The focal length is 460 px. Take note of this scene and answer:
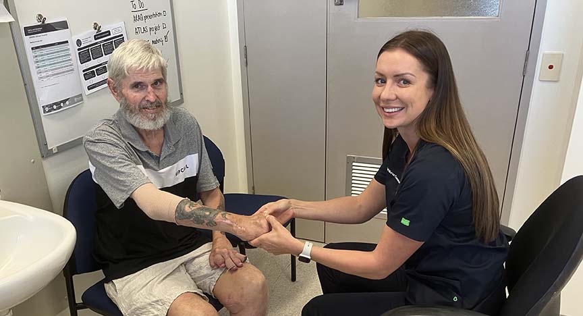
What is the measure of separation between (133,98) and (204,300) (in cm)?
73

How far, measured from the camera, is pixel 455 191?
3.97 feet

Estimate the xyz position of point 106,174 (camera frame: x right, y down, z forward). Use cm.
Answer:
(-61, 5, 149)

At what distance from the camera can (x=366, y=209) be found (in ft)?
5.52

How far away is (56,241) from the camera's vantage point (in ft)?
4.37

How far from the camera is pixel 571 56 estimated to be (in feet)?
6.63

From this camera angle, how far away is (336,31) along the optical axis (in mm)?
2326

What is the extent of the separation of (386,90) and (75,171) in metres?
1.24

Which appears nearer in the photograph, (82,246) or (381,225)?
(82,246)

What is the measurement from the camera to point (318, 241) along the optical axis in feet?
9.29

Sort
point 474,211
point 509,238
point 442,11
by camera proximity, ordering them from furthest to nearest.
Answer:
point 442,11 > point 509,238 > point 474,211

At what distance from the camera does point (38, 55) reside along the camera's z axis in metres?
1.55

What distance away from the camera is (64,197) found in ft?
5.74

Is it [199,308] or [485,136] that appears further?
[485,136]

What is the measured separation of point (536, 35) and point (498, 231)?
1122 millimetres

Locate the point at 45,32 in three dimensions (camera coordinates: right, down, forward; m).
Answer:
(-0.84, -0.43, 1.56)

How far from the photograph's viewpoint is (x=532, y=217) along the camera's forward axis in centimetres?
142

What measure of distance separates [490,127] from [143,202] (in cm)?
167

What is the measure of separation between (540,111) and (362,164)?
91 cm

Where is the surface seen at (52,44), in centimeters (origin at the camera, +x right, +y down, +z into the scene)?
(-83, -39, 158)

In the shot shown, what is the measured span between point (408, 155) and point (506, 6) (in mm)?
1068

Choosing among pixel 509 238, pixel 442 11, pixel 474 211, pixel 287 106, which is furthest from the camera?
pixel 287 106
